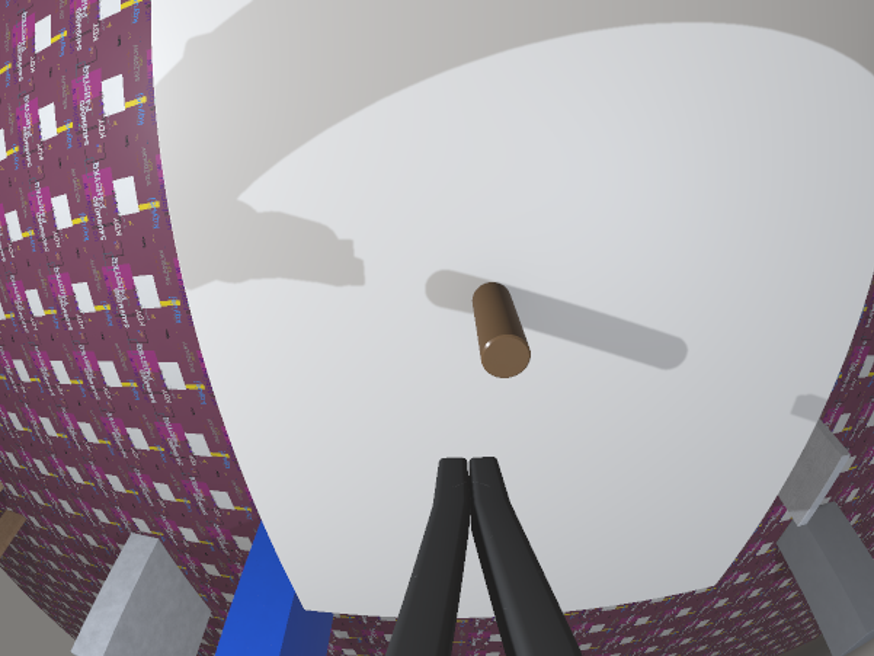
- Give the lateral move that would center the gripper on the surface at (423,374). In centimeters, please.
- Left: 2.0 cm
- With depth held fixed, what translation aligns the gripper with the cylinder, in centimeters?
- Right: 2.2 cm / up: 1.3 cm
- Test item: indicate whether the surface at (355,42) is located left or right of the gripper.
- Left
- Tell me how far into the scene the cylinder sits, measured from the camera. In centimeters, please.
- 22.8 cm
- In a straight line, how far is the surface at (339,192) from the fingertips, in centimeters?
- 19.6 cm
